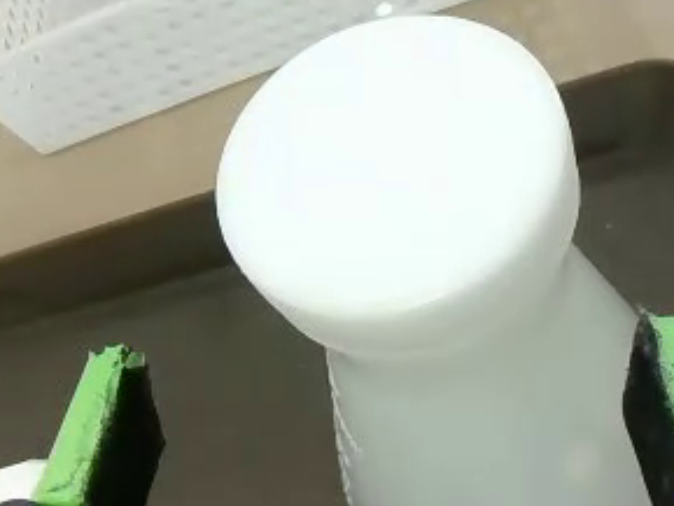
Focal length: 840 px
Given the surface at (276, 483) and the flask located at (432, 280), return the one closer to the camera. the flask located at (432, 280)
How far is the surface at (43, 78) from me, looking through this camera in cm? 34.6 centimeters
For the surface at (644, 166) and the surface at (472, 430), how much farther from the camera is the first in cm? 15.9 centimeters
